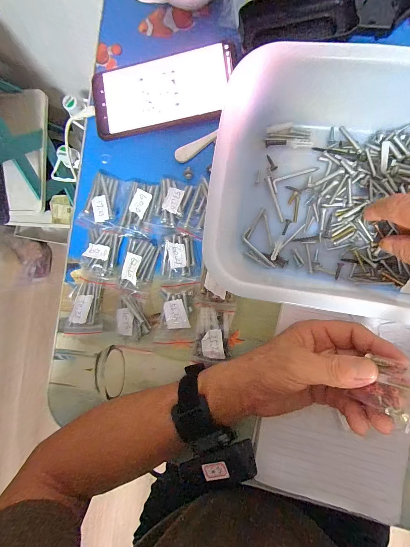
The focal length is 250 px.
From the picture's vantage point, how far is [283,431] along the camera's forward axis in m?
0.264

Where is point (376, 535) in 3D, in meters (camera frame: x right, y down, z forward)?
(0.248, 0.379, 0.367)

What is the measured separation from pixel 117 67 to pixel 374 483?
1.735ft

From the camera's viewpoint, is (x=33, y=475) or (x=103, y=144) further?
(x=103, y=144)

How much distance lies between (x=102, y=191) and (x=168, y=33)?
0.638ft

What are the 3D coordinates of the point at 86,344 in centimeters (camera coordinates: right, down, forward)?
(-14.3, 8.6, 30.6)

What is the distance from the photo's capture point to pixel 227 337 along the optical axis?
27.4 centimetres

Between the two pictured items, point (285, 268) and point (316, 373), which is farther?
point (285, 268)

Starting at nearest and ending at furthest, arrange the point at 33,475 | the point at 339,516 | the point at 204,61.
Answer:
the point at 33,475
the point at 204,61
the point at 339,516

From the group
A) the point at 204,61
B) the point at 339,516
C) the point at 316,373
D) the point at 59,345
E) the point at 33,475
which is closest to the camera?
the point at 316,373

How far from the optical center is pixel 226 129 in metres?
0.219

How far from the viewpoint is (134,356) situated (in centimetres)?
29.8

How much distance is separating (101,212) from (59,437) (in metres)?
0.237

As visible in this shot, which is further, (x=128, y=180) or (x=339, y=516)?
(x=339, y=516)

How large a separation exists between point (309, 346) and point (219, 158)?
184 millimetres

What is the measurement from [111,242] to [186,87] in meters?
0.191

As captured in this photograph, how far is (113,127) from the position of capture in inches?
11.40

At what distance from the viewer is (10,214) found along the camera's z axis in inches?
20.98

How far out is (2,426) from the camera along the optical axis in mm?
943

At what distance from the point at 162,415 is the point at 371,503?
8.93 inches

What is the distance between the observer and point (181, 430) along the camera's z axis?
244 millimetres

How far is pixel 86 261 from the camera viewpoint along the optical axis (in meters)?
0.295

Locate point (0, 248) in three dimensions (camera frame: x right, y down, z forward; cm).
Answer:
(-62.6, -7.5, 77.4)
